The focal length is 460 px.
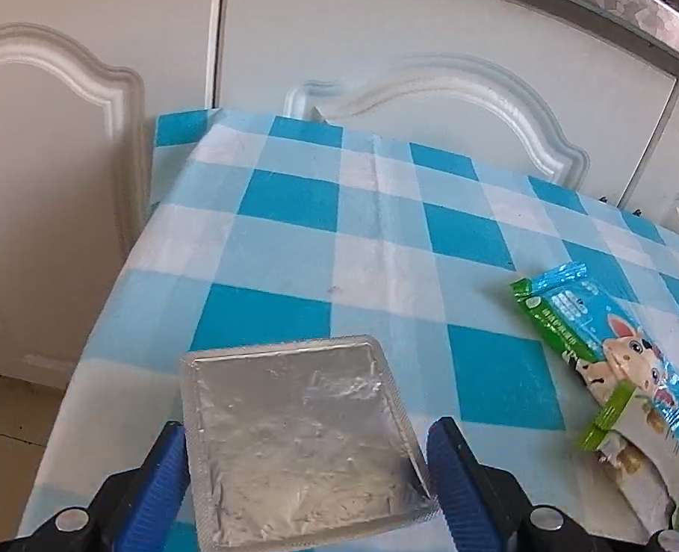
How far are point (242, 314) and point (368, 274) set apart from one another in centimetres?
7.1

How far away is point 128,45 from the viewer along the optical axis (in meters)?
0.32

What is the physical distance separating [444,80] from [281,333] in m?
0.27

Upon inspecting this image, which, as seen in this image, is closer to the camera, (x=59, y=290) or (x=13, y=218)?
(x=13, y=218)

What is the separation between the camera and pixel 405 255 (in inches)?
10.01

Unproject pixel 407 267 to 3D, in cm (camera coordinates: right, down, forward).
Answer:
(3.7, -0.5, 24.7)

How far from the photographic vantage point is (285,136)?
339 millimetres

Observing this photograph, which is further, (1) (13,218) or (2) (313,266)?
(1) (13,218)

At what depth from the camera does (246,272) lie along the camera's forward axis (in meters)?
0.22

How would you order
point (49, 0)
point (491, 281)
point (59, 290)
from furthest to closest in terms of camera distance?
point (59, 290)
point (49, 0)
point (491, 281)

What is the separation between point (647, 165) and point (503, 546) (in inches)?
18.05

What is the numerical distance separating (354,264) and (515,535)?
0.18 metres

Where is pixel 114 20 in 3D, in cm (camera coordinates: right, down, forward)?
(-17.8, -21.4, 29.9)

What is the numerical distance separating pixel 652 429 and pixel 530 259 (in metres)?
0.15

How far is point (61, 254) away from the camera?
0.46 meters

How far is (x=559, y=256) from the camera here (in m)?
0.30

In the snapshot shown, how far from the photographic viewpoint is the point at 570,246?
315 millimetres

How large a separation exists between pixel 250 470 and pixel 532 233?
0.896 ft

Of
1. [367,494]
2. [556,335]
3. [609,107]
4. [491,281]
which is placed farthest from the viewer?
[609,107]

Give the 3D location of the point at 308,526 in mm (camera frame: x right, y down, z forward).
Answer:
(-7, 62, 102)

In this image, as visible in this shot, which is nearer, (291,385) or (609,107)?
(291,385)

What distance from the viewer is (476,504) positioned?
81 millimetres

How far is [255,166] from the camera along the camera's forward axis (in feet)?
0.97
